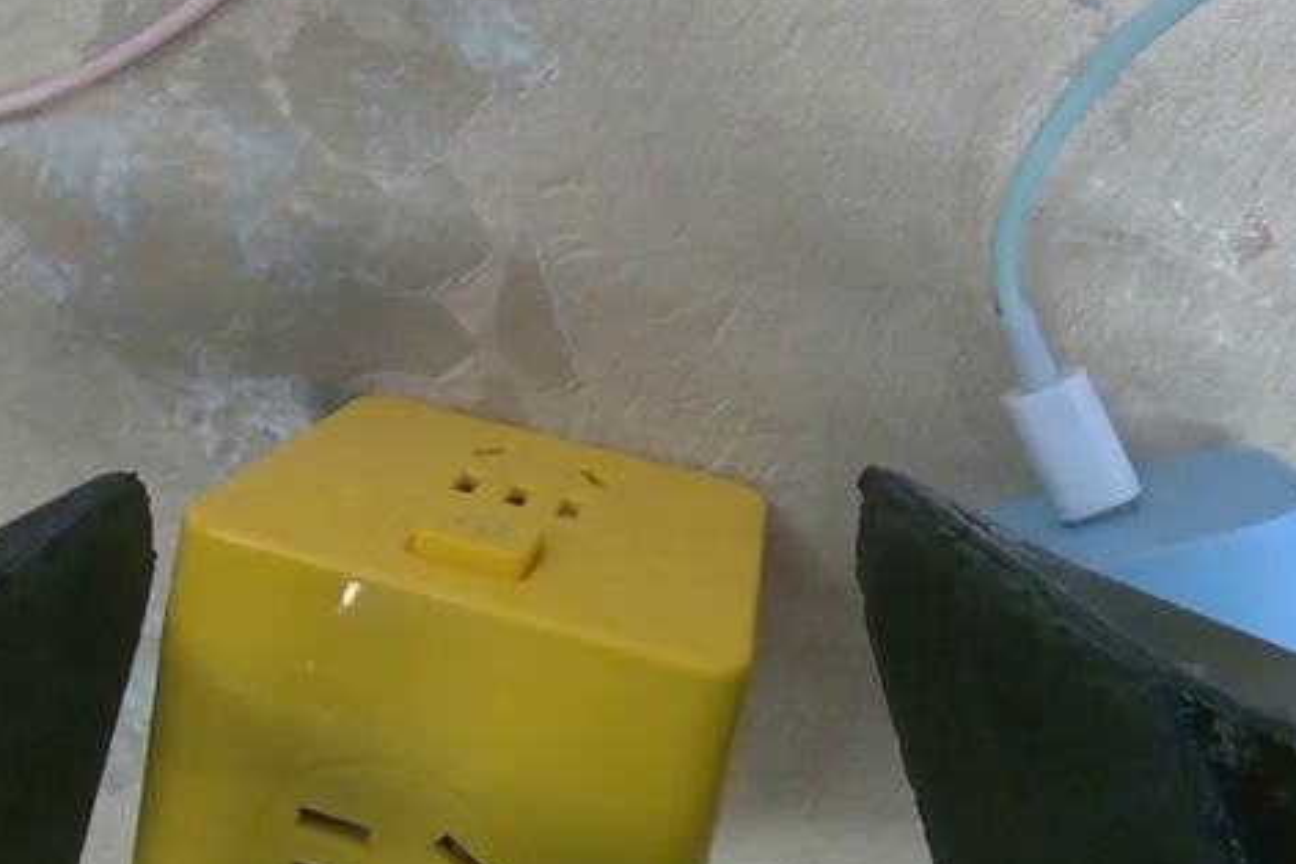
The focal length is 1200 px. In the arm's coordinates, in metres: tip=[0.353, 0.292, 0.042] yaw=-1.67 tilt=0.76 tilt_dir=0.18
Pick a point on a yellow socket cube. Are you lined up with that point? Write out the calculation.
Yellow socket cube: pixel (455, 700)
Where the gripper would land if it went straight down: (499, 513)
Error right in the image ≈ 0.005 m (measured in the arm's xy plane; from this camera angle, the point appears left of the landing spot)
Error up in the image ≈ -0.009 m
Image right, in the arm's axes = (cos(yaw), sin(yaw)) = (cos(-1.67), sin(-1.67)) = (-0.099, -0.995)
Image up, in the arm's axes = (-sin(yaw), cos(yaw)) = (0.995, -0.099)
Move = error right · image right + error up · image up = 0.005 · (-0.099, -0.995) + (-0.009) · (0.995, -0.099) = (-0.009, -0.004) m
Target = tip + move = (0.353, 0.292) + (-0.009, -0.004) = (0.344, 0.288) m
Length of the move = √((-0.009)² + (-0.004)²) = 0.010 m
Lined up (within 0.02 m)? 0.010 < 0.02, so yes
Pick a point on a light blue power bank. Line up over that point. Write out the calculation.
Light blue power bank: pixel (1198, 535)
Where the gripper would land if it went straight down: (499, 513)
Error right in the image ≈ 0.078 m
Error up in the image ≈ 0.003 m
Image right, in the arm's axes = (cos(yaw), sin(yaw)) = (cos(-1.67), sin(-1.67)) = (-0.099, -0.995)
Image up, in the arm's axes = (-sin(yaw), cos(yaw)) = (0.995, -0.099)
Move = error right · image right + error up · image up = 0.078 · (-0.099, -0.995) + 0.003 · (0.995, -0.099) = (-0.005, -0.078) m
Target = tip + move = (0.353, 0.292) + (-0.005, -0.078) = (0.348, 0.214) m
Length of the move = √((-0.005)² + (-0.078)²) = 0.078 m
Lined up before moving (within 0.02 m)? 0.078 ≥ 0.02, so no
